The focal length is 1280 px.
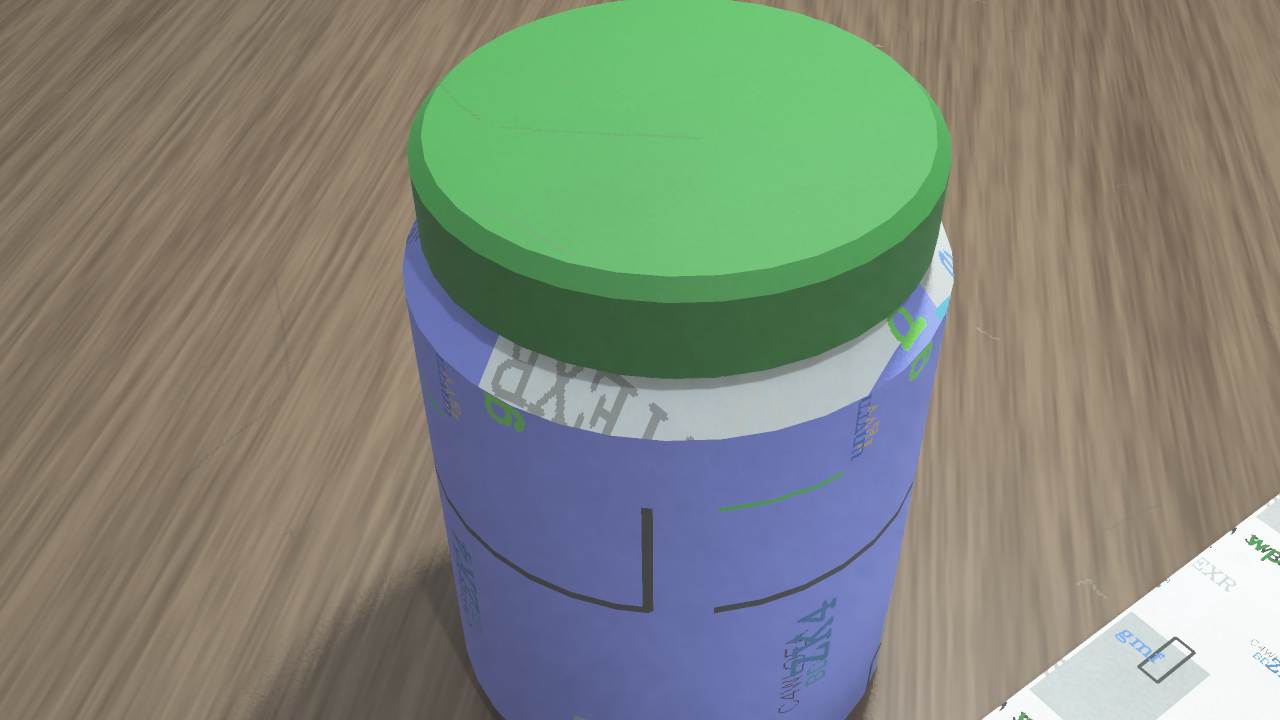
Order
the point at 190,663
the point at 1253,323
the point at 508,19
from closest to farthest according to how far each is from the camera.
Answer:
the point at 190,663 < the point at 1253,323 < the point at 508,19

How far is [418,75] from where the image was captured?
0.372 m

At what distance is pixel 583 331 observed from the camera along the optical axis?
14.2 centimetres

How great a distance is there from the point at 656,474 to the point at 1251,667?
12.0 cm

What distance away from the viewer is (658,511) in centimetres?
15.5

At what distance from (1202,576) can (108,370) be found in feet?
0.734

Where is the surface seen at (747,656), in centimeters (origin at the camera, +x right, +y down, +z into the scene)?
(1.5, 4.1, 17.7)

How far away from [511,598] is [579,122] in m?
0.067

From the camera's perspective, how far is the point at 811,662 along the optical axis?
185 millimetres

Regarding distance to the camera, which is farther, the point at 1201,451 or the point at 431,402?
the point at 1201,451

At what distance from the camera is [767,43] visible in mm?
173

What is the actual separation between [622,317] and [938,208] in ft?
0.136

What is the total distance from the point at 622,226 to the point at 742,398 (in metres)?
0.024

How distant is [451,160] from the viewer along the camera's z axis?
0.153 metres

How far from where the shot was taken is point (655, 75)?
16.7 centimetres

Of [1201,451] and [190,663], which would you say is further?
[1201,451]

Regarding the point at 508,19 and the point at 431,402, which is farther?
the point at 508,19

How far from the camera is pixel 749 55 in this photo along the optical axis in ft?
0.561

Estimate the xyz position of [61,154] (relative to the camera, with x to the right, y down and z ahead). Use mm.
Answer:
(-155, -55, 343)

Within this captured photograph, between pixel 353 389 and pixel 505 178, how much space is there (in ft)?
0.444

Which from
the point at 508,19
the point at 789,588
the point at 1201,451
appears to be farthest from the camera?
the point at 508,19

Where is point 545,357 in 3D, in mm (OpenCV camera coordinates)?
(-11, 0, 150)

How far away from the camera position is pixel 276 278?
0.994ft
